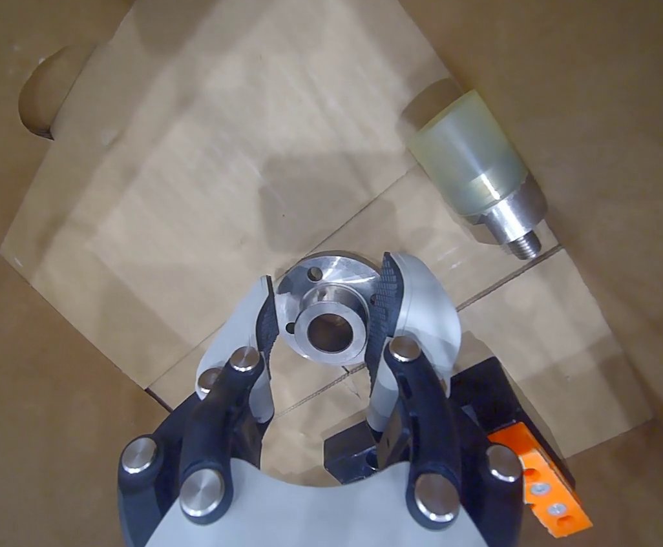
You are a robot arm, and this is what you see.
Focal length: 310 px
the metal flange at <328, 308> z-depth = 112 mm.
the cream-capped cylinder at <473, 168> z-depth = 94 mm.
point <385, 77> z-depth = 110 mm.
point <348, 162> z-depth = 123 mm.
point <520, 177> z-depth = 97 mm.
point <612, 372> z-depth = 149 mm.
